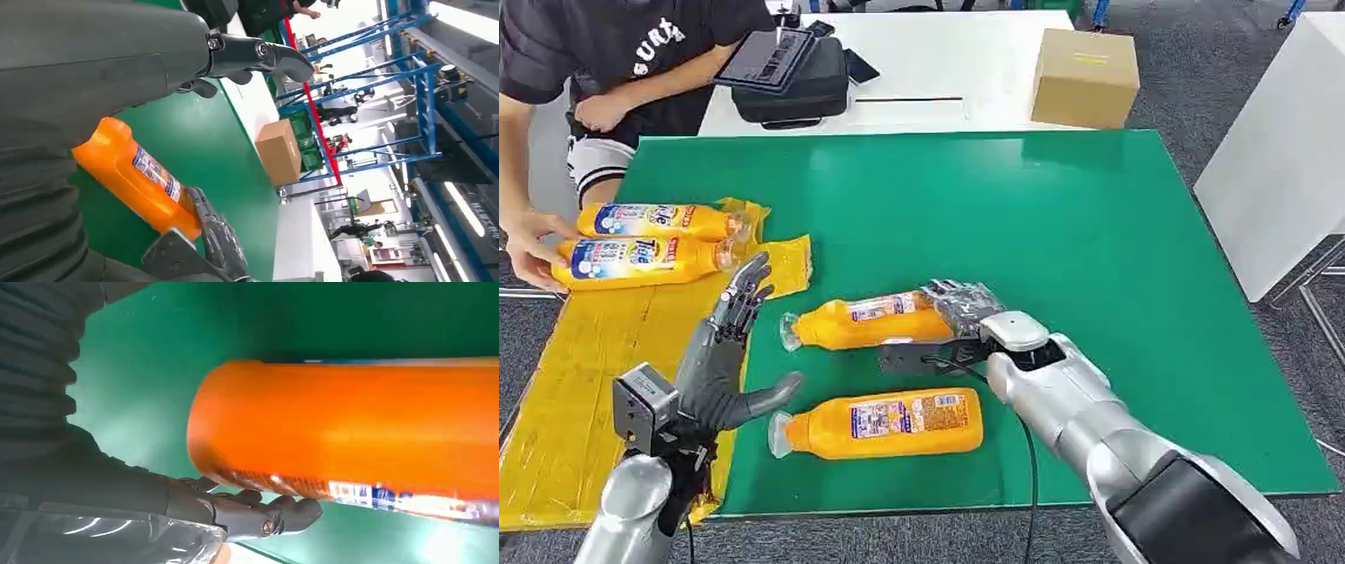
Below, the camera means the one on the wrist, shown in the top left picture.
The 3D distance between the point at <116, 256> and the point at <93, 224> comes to 5.7 cm.
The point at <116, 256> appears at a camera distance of 34.5 cm.
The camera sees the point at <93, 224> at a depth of 32.6 cm.
